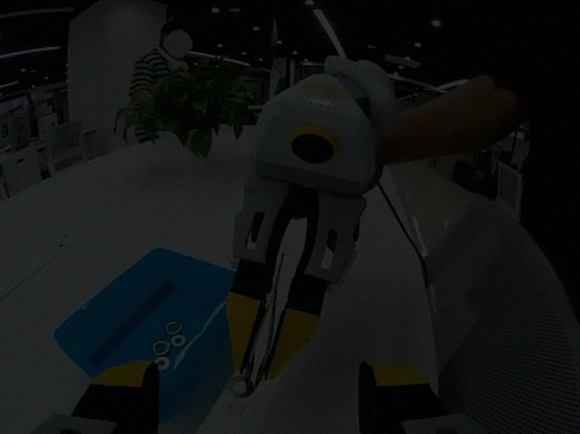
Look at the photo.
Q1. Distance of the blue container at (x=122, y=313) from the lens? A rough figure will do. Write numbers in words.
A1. Twenty-two centimetres.

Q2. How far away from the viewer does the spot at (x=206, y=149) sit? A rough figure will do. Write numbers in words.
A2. Sixty-four centimetres.

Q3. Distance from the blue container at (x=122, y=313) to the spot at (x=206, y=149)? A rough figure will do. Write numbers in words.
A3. Fifty centimetres.

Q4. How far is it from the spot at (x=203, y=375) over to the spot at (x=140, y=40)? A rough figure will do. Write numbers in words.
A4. Three hundred seventy-two centimetres.

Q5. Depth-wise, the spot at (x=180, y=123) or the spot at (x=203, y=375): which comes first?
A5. The spot at (x=203, y=375).

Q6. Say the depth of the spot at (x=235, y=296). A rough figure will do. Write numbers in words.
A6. Fifteen centimetres.

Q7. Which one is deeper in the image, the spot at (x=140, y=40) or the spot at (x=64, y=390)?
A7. The spot at (x=140, y=40).

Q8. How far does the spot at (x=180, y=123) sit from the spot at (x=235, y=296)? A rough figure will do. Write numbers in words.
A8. Fifty-eight centimetres.

